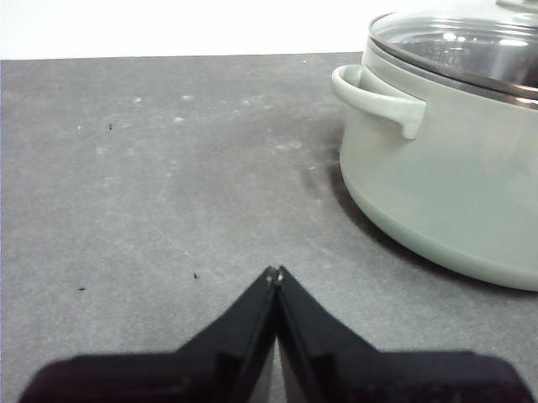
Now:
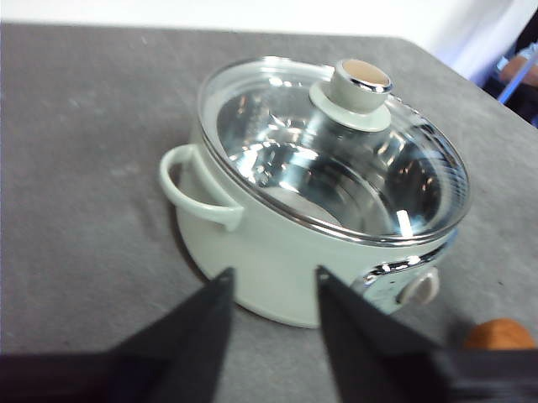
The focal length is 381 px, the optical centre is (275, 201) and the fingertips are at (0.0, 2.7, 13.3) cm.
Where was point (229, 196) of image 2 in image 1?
[407, 94]
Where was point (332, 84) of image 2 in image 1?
out of view
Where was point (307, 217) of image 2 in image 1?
[516, 88]
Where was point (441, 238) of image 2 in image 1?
out of view
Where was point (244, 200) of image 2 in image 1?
[426, 92]
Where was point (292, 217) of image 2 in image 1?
[495, 95]
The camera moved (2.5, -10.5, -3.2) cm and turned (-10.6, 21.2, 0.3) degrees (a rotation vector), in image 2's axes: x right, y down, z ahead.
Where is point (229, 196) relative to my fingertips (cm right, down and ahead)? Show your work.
Same point in image 1: (407, 94)
Lens distortion: small
Corrected for the turn = (407, 94) rotated by (10.6, -21.2, -0.3) degrees = (264, 21)
Shift in y = 21 − 196 = -175 px
Pixels from centre = 21 − 201 = -180 px
Depth = (focal length × move down − pixels from centre × move ahead) / shift = (381 × (-10.5) − (-180) × (-3.2)) / (-175) = (-4000.5 − 576) / (-175) = -4576.5 / (-175) = 26.2 cm
Right of the camera = (x − centre x) × depth / focal length = (229 − 275) × 26.2 / 381 = -3.2 cm
Down from the camera = (y − centre y) × depth / focal length = (196 − 201) × 26.2 / 381 = -0.3 cm
From the fingertips = (right, down, depth) − fingertips = (-3.2, -0.3, 26.2) − (0.0, 2.7, 13.3) = (-3.2, -3.0, 12.9) cm
Between the fingers? no
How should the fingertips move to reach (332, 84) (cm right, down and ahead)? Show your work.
Same point in image 1: out of view, so can't triangulate
Estimated depth ≈ 28.9 cm
Right of the camera = (x − centre x) × depth / focal length = (332 − 275) × 28.9 / 381 = 4.3 cm
Down from the camera = (y − centre y) × depth / focal length = (84 − 201) × 28.9 / 381 = -8.9 cm
From the fingertips = (right, down, depth) − fingertips = (4.3, -8.9, 28.9) − (0.0, 2.7, 13.3) = (4.3, -11.6, 15.6) cm
Between the fingers? no
